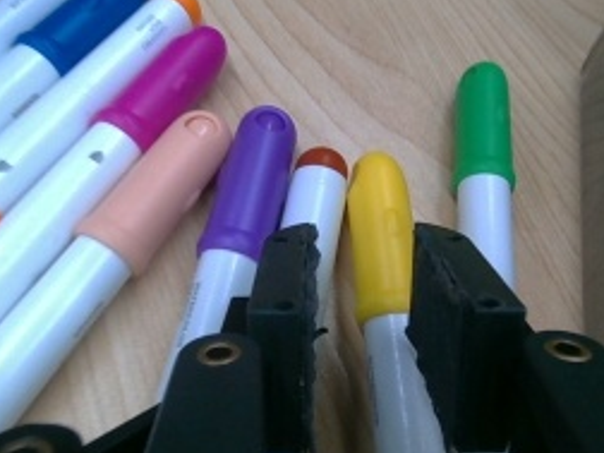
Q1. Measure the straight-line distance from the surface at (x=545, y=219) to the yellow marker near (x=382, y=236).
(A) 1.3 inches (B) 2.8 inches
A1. (B) 2.8 inches

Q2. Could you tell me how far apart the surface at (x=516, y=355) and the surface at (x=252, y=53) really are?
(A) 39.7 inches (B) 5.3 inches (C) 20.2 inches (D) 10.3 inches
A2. (B) 5.3 inches

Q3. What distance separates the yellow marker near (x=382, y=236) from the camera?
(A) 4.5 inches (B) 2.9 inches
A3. (A) 4.5 inches

